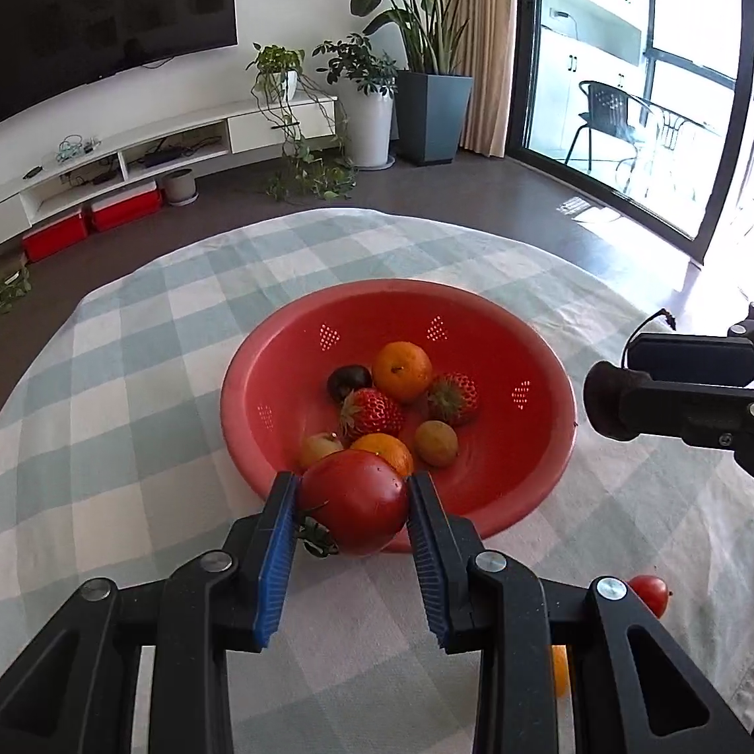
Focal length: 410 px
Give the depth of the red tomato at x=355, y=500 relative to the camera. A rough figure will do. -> 10 centimeters
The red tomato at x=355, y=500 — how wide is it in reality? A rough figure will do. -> 3 centimeters
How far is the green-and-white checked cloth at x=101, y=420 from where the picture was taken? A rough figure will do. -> 27 centimeters
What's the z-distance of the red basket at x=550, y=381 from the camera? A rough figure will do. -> 22 centimeters
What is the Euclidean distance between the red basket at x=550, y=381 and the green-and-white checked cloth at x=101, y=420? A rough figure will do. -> 31 centimeters
